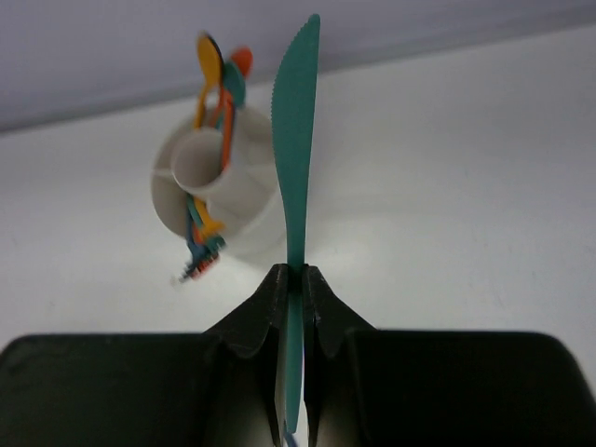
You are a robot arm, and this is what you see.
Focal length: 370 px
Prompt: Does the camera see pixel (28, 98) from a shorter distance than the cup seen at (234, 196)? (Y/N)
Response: N.

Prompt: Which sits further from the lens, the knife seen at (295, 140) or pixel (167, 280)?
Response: Pixel (167, 280), by depth.

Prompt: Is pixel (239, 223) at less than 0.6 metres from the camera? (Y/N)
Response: Y.

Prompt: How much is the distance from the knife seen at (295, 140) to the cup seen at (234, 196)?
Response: My estimate is 0.223 metres.

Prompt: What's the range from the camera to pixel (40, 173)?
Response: 0.613 metres, roughly.

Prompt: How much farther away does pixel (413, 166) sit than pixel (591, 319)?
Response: Looks like 0.094 metres.

